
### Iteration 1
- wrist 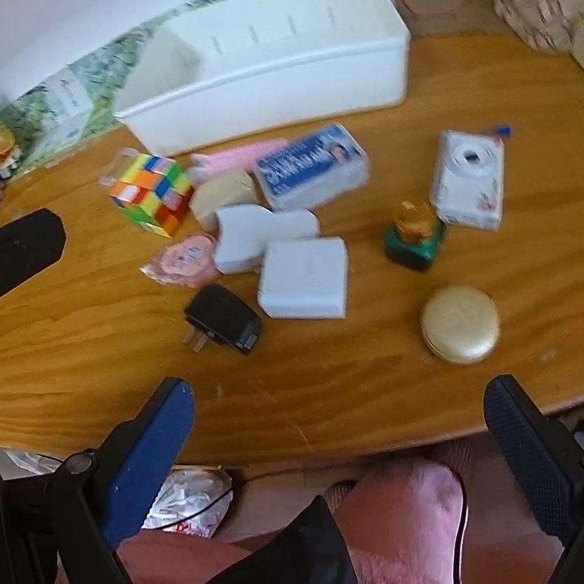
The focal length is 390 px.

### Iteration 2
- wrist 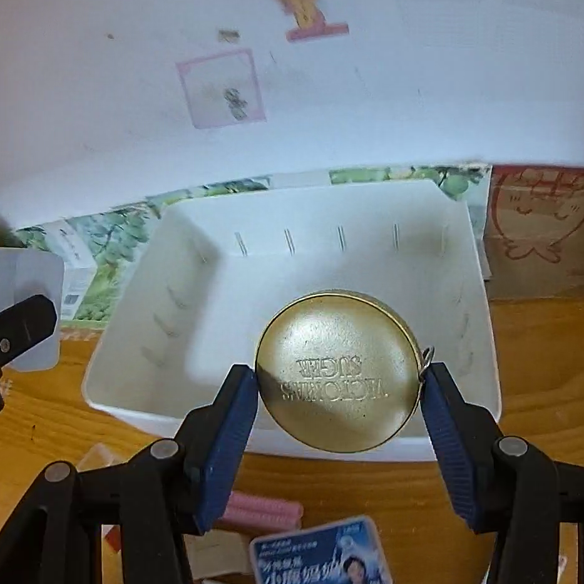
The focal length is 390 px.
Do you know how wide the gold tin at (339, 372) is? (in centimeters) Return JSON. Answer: {"estimate_cm": 5.0}
